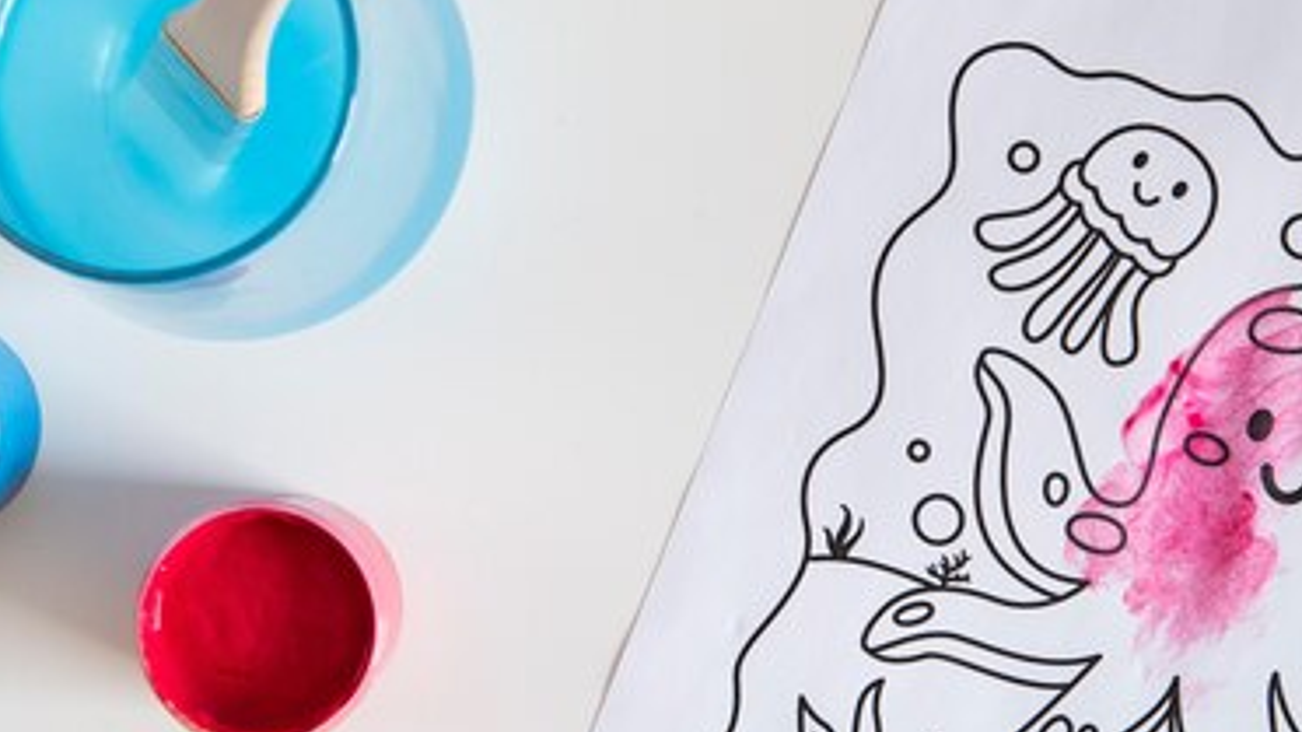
- Does the gap between the lens and the red paint container at (267, 621) exceed 30 inches?
[a] Yes
[b] No
- [b]
- What's the depth of the spot at pixel (1016, 253) in this frame?
[a] 21 inches
[b] 15 inches
- [a]
- What's the depth to the blue plastic cup at (194, 169)?
[a] 43 inches
[b] 90 inches
[c] 20 inches
- [c]
- Any idea how far the blue plastic cup at (194, 169) is from the red paint container at (267, 621)?
[a] 6 inches
[b] 10 inches
[c] 3 inches
- [c]
- Checking: how far is the spot at pixel (929, 169) from my camera right now?
[a] 126 inches
[b] 38 inches
[c] 70 inches
[d] 21 inches
- [d]
- What's the straight distance from the spot at pixel (1016, 446) over to the spot at pixel (929, 169)? No need to be exact.
- 2 inches
- How much distance separates the camera from the spot at pixel (1062, 141)?
[a] 21 inches
[b] 35 inches
- [a]
- what depth is the spot at pixel (1016, 446) at
[a] 21 inches
[b] 39 inches
[c] 71 inches
- [a]
